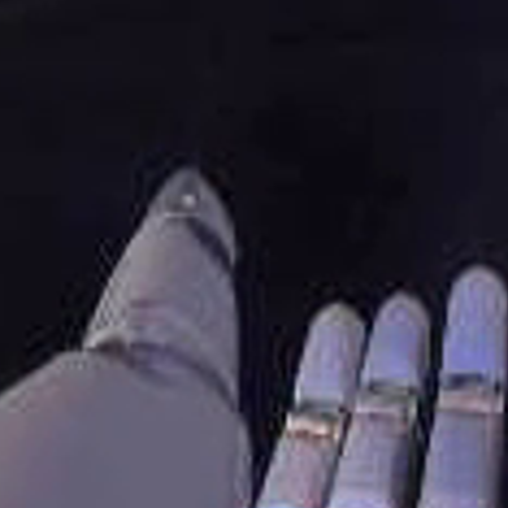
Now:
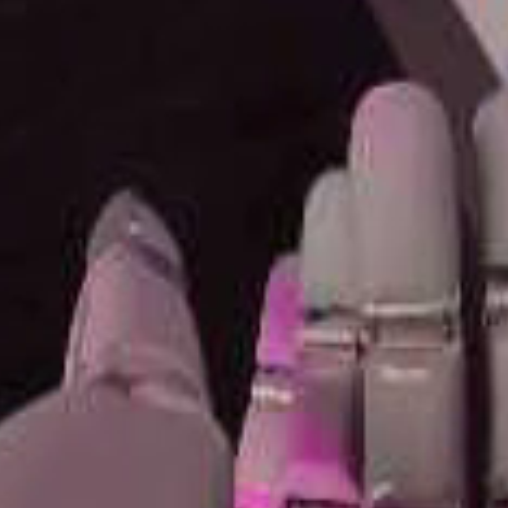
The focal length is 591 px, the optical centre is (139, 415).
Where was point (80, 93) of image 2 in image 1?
out of view
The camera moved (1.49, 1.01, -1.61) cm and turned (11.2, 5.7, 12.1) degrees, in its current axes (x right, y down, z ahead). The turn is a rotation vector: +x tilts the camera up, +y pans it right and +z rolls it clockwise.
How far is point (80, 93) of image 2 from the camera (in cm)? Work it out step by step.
Same point in image 1: out of view, so can't triangulate
Estimated depth ≈ 77.3 cm
